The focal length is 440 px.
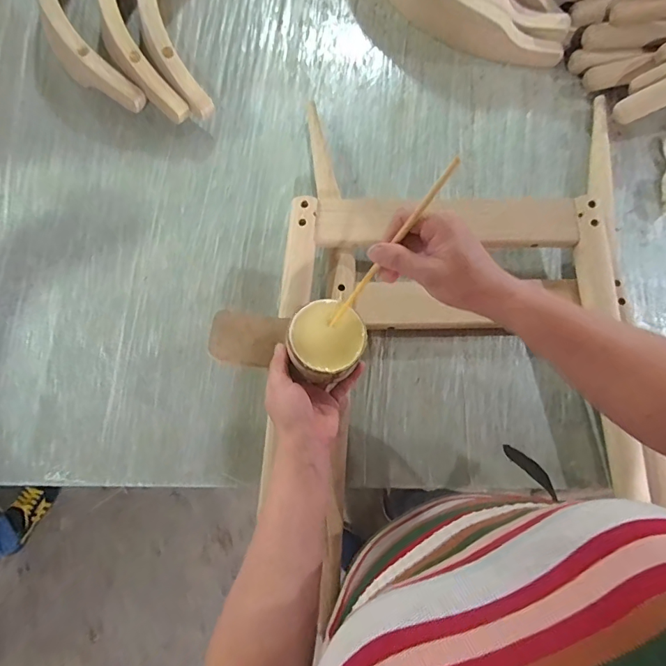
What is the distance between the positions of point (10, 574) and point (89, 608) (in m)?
0.255

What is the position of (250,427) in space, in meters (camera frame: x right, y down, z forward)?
(-0.105, 0.119, 0.543)

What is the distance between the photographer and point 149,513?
1236 mm

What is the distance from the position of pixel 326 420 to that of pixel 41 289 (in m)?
0.447

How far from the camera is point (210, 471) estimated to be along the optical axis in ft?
1.735

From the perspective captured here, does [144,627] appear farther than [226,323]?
Yes

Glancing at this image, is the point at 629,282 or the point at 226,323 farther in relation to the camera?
the point at 629,282

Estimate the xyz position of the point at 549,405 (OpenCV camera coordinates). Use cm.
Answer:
(27.3, 9.2, 55.4)

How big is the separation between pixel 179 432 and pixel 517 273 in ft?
1.633

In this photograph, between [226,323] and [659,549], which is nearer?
[659,549]

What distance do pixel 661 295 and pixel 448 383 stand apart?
0.318 metres

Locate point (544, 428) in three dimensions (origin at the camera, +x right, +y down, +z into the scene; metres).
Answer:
(0.264, 0.120, 0.548)

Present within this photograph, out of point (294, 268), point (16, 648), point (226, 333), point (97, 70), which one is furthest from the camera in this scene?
point (16, 648)

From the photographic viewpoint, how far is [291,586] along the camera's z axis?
0.350 metres

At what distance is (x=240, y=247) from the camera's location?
0.614 m

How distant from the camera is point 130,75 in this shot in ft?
2.083

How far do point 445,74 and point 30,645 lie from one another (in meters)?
1.681

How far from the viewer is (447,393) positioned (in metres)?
0.563

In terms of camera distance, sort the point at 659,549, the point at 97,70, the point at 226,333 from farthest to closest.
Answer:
1. the point at 97,70
2. the point at 226,333
3. the point at 659,549

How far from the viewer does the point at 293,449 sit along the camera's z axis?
40.6 centimetres

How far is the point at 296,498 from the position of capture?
1.278 feet

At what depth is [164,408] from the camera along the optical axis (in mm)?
552

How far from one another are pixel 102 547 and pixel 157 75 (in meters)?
1.219
